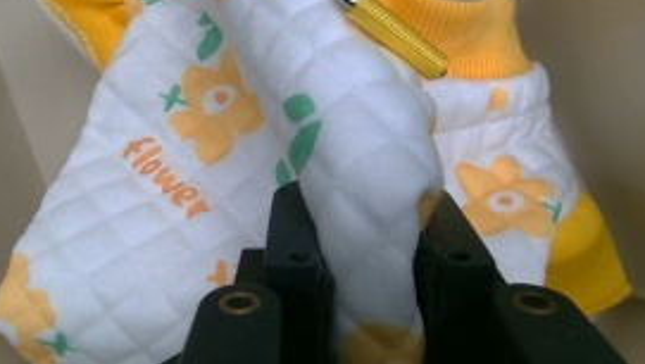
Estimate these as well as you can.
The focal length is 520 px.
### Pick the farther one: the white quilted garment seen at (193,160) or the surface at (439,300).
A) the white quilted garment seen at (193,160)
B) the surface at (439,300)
A) the white quilted garment seen at (193,160)

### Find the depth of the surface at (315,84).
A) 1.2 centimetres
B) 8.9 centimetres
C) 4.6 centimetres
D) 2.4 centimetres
B) 8.9 centimetres

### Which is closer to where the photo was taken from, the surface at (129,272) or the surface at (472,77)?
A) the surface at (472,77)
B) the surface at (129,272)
B) the surface at (129,272)

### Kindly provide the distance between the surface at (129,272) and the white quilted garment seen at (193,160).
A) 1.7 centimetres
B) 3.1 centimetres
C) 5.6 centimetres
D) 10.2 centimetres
B) 3.1 centimetres

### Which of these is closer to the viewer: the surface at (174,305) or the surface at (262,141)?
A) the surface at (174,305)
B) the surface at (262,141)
A) the surface at (174,305)

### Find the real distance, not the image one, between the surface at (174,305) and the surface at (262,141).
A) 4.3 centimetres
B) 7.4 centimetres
A) 4.3 centimetres

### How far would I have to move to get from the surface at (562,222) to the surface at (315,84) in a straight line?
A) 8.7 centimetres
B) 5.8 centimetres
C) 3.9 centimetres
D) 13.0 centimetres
A) 8.7 centimetres

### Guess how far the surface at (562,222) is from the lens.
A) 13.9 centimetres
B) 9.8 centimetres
A) 13.9 centimetres

